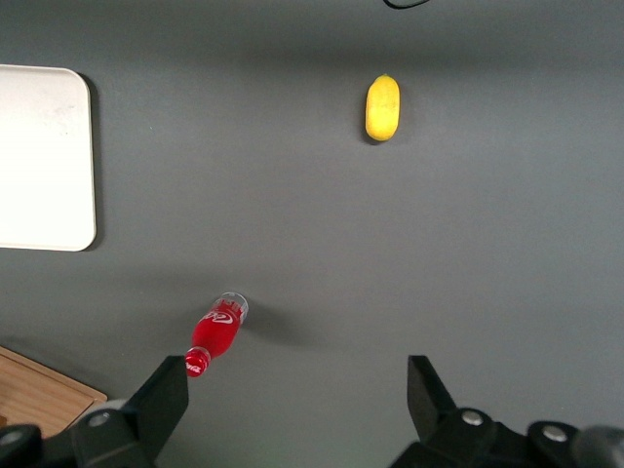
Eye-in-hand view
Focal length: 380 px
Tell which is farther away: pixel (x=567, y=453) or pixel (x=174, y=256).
Pixel (x=174, y=256), by depth.

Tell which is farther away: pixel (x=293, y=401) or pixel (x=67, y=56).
Pixel (x=293, y=401), by depth.

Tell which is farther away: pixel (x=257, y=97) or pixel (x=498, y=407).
Pixel (x=498, y=407), by depth.

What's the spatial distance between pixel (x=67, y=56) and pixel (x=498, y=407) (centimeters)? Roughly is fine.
roughly 88 cm

